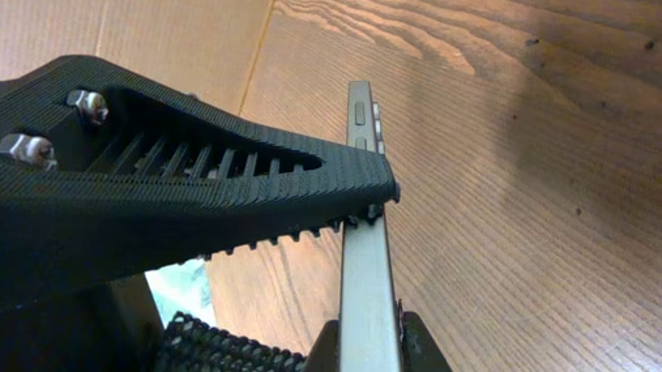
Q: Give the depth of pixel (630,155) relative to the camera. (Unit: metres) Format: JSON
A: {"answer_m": 0.161}
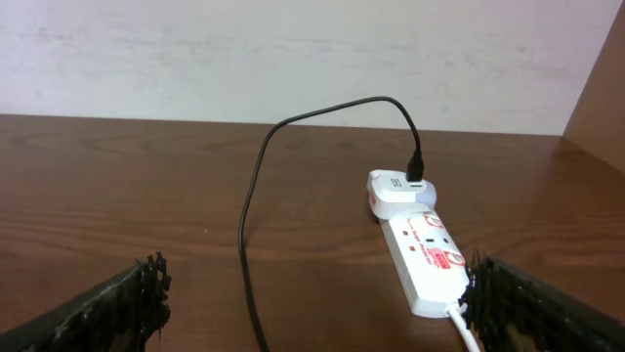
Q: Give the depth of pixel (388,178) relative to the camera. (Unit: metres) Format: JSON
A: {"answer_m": 0.375}
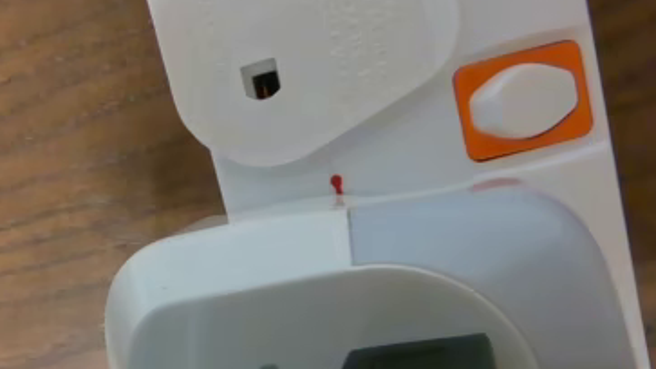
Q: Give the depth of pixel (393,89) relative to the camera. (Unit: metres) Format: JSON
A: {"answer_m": 0.097}
